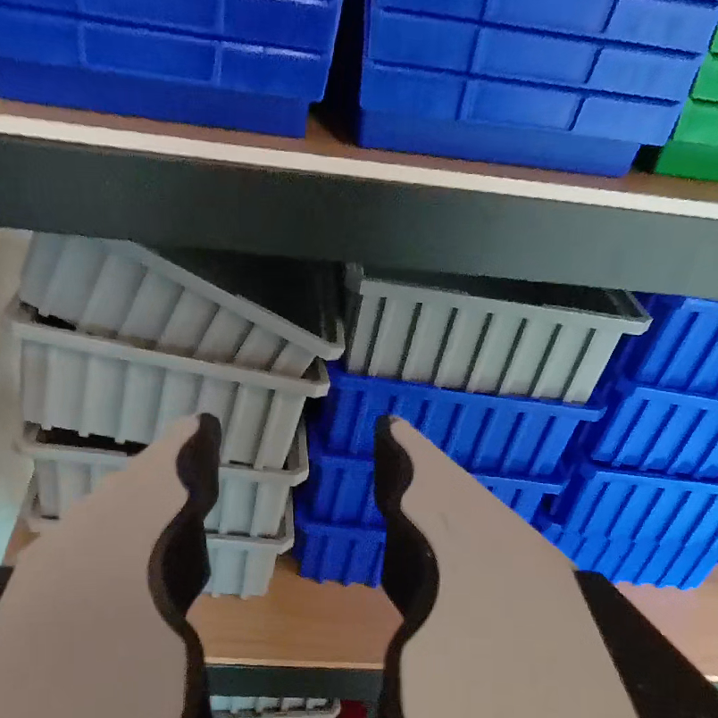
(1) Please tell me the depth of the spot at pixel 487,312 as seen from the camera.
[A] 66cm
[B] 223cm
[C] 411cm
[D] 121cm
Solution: [A] 66cm
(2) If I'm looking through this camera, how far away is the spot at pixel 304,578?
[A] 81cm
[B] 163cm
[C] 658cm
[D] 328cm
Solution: [A] 81cm
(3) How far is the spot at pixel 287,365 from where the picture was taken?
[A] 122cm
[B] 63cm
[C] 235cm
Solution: [B] 63cm
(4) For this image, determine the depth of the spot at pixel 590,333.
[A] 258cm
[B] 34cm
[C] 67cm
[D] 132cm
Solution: [C] 67cm
